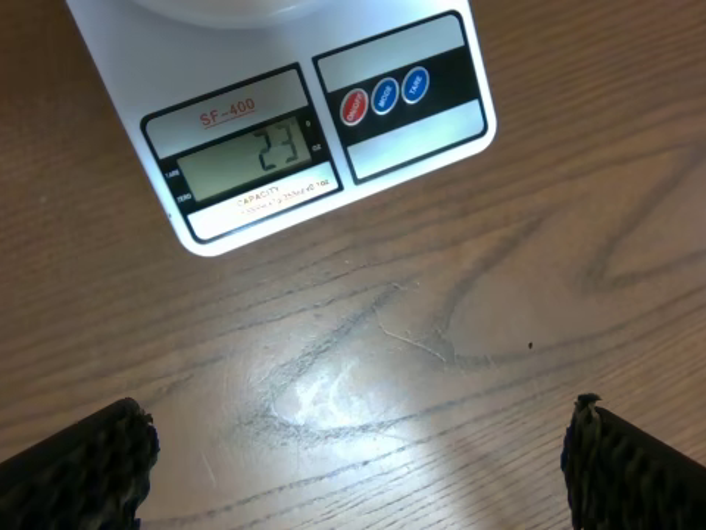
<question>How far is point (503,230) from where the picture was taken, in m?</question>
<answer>around 0.244 metres</answer>
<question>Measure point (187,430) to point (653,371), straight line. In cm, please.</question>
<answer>around 26.0 centimetres</answer>
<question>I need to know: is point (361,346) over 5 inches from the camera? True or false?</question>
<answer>true</answer>
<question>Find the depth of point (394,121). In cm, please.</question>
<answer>around 20.8 centimetres</answer>
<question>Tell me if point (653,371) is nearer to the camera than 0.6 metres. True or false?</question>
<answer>true</answer>
